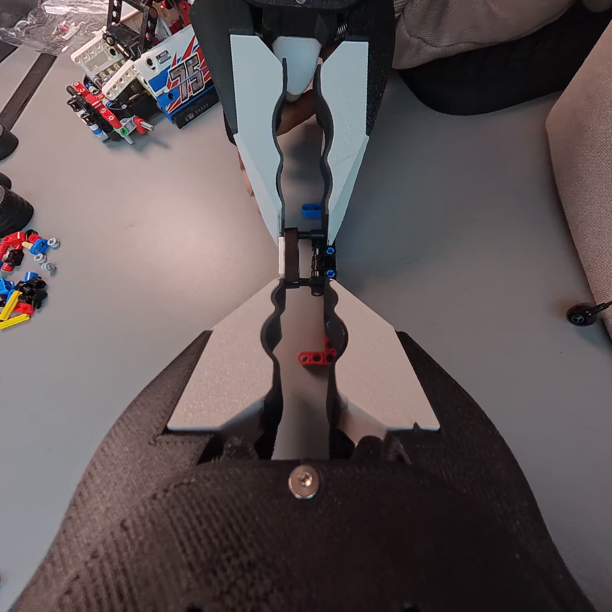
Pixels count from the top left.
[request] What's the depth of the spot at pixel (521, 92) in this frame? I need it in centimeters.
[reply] Its depth is about 20.9 cm.
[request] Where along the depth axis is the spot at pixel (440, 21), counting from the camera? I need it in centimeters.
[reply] Estimated at 19.8 cm.
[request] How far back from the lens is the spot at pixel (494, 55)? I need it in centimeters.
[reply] Maybe 21.0 cm.
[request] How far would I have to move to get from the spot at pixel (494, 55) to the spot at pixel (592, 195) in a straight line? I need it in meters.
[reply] Looks like 0.149 m.
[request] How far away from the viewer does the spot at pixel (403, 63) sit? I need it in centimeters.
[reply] The depth is 22.2 cm.
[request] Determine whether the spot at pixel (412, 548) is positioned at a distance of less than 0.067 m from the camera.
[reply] Yes.
